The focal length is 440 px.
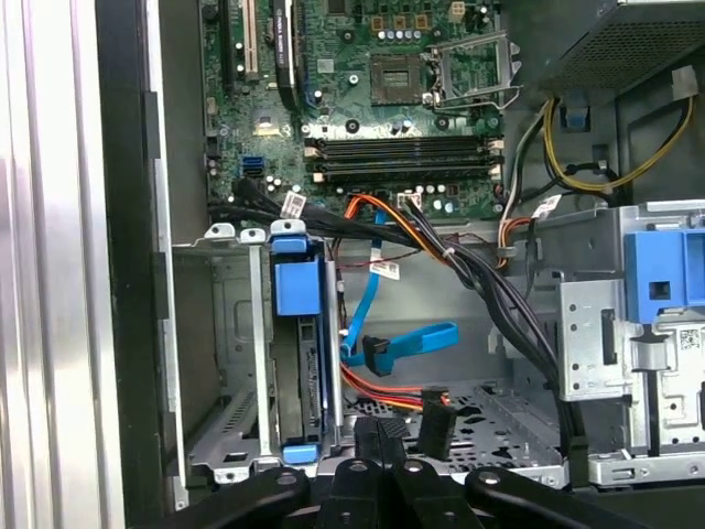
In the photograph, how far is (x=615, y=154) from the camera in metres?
0.378

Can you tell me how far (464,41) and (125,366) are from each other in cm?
33.6

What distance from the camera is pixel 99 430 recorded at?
0.375 m

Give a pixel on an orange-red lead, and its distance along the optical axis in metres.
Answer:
[386,391], 0.279 metres

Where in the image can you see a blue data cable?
(409, 342)

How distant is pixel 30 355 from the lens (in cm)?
37.1

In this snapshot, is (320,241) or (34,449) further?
(34,449)

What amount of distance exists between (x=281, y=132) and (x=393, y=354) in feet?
0.799

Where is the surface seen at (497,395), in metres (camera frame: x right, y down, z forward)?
(0.125, 0.106, 0.368)

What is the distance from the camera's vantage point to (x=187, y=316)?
0.296 meters

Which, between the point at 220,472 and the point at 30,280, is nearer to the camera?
the point at 220,472

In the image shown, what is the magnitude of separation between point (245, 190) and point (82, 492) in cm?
30.1

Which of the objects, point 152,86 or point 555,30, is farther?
point 555,30

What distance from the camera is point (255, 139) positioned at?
1.171 ft

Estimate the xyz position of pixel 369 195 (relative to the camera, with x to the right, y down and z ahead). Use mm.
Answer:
(15, -55, 328)

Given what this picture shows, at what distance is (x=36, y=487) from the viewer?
0.371 metres

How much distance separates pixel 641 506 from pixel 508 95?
0.949ft

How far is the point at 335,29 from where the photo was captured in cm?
36.0

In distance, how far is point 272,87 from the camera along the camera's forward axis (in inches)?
13.99
